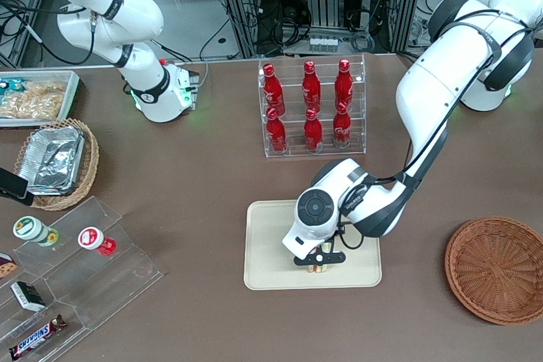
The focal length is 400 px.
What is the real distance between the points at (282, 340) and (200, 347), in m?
0.21
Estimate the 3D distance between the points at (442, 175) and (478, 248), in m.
0.24
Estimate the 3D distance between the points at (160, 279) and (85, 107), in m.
0.69
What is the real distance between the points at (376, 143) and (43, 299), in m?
1.05
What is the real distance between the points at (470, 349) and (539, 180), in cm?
53.8
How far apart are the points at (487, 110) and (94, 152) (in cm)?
123.3
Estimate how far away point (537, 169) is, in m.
1.17
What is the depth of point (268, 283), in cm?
108.4
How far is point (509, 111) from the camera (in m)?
1.26
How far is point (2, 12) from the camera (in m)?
2.60
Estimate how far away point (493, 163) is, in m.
1.20
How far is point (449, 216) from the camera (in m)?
1.14
